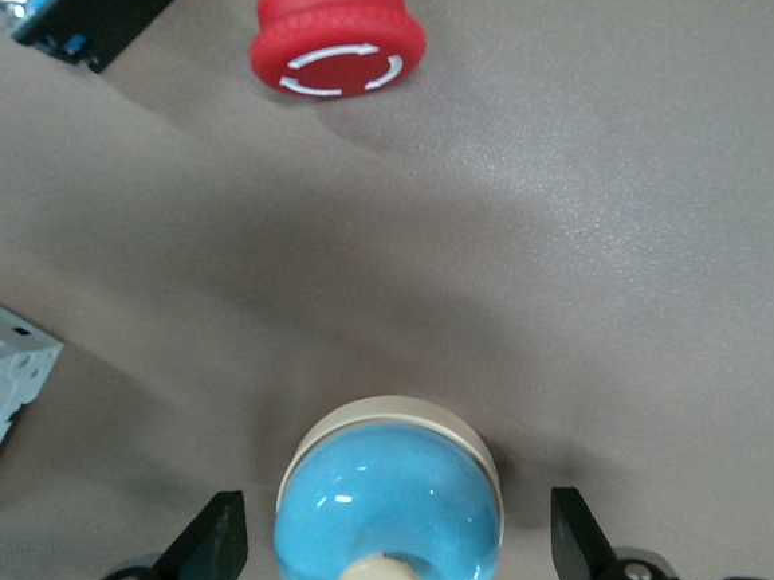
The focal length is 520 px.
Shift the hand to face the white circuit breaker: how much over and up or down? Reply in plain English.
Answer: Roughly 9.4cm left and 5.2cm up.
Shift the hand to face the red button: how much over and up or down? Reply in plain English.
Answer: Roughly 1.0cm left and 11.9cm up.
Quick one: depth of the white circuit breaker? Reply in plain English.
Answer: It's roughly 13.3cm from the lens.
